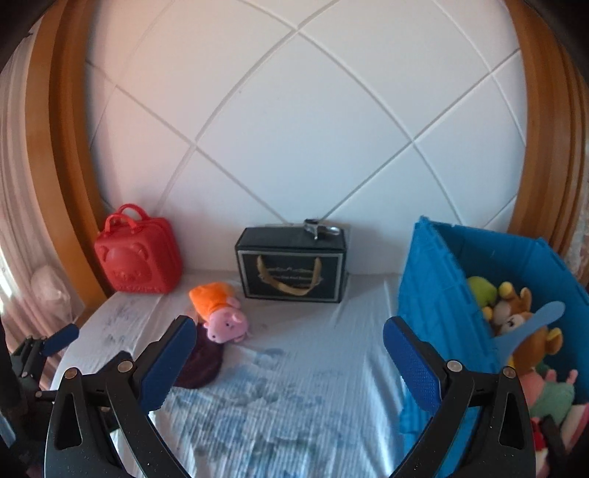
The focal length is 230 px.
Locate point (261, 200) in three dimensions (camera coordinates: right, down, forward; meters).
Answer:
(-0.080, -0.140, 0.610)

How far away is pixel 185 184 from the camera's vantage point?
1.960 feet

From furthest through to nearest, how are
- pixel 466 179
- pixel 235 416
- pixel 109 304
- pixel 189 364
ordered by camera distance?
pixel 109 304 → pixel 466 179 → pixel 189 364 → pixel 235 416

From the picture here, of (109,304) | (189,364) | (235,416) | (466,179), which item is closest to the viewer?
(235,416)

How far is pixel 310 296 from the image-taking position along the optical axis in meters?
0.597

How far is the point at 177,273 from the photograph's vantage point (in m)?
0.663

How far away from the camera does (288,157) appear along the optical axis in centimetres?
54.1

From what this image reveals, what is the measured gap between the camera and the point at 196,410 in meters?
0.351

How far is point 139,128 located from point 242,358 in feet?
2.323

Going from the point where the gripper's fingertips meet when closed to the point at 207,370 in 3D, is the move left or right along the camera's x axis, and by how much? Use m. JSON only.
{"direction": "left", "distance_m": 0.182}

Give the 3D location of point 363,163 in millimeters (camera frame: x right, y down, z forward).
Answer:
(188, -224, 529)

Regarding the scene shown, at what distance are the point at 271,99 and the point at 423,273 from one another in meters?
0.501

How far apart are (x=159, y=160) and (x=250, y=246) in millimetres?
391

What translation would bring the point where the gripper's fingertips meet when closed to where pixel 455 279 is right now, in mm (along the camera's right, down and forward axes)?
(203, -2, 97)

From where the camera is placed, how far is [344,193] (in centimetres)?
57.8

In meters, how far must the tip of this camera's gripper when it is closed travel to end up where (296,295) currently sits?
0.484

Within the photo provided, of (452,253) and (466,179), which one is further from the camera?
(466,179)

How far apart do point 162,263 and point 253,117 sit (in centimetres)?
47.4

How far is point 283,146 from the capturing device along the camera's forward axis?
1.726 feet

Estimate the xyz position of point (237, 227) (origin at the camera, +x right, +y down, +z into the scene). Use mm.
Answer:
(-157, -71, 659)

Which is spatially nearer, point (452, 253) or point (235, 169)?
point (452, 253)

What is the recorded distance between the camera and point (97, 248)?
53.0 cm

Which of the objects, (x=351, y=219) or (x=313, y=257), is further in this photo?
(x=351, y=219)

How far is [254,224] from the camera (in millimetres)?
651

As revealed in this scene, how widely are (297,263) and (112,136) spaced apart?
735 millimetres

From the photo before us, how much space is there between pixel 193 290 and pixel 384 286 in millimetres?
552

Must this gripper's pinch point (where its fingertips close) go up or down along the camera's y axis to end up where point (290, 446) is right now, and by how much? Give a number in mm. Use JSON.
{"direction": "down", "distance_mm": 314}
